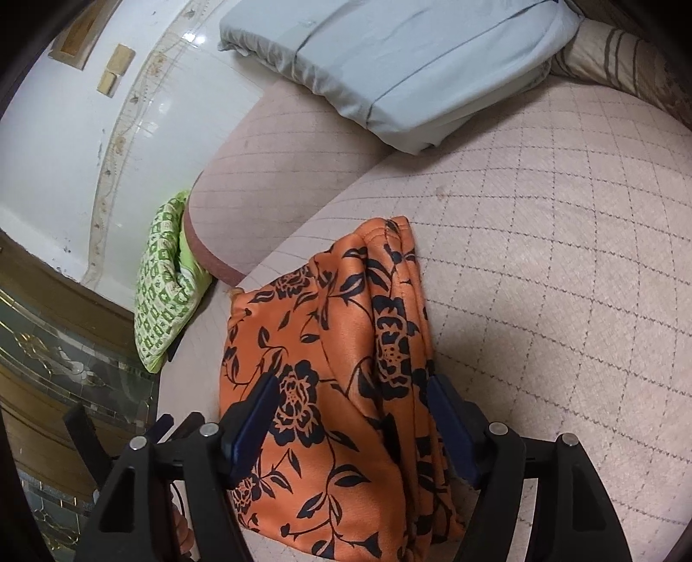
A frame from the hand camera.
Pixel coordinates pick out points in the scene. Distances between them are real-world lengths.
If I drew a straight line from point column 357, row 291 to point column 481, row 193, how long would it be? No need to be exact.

Roughly 13 cm in a straight line.

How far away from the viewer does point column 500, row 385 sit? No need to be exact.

I'd estimate 13 cm.

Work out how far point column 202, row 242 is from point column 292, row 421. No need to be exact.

They're about 46 cm apart.

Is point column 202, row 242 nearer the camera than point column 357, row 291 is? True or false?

False.

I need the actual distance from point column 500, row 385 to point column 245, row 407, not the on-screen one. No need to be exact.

It's about 13 cm.

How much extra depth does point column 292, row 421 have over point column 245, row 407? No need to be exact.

About 9 cm.

